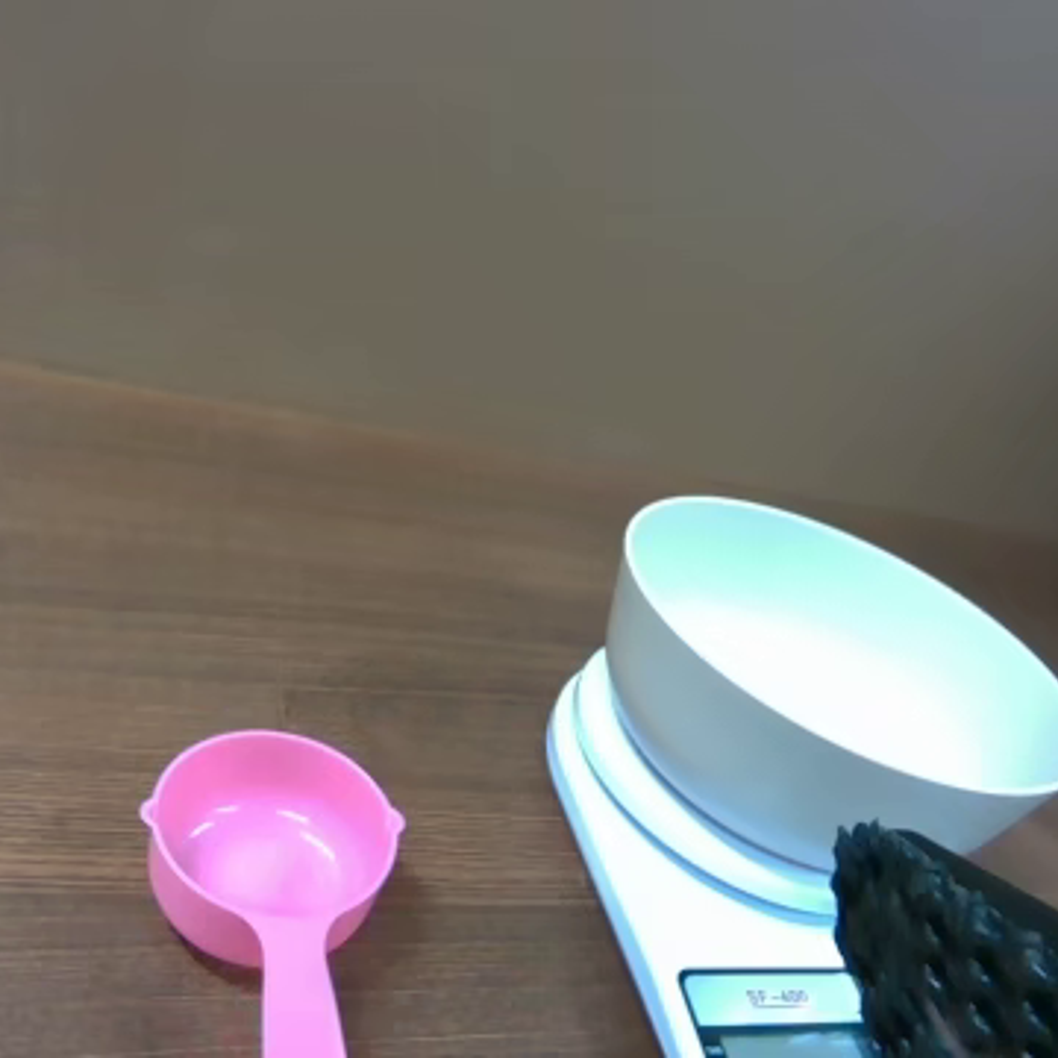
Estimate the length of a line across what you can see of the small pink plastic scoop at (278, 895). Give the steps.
True size ≈ 6.0 cm
Edges: (152, 862), (362, 917)
Size in pixels = √((362 - 152)² + (917 - 862)²) = 217 px
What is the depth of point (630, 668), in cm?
33.5
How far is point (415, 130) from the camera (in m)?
0.548
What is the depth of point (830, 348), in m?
0.683
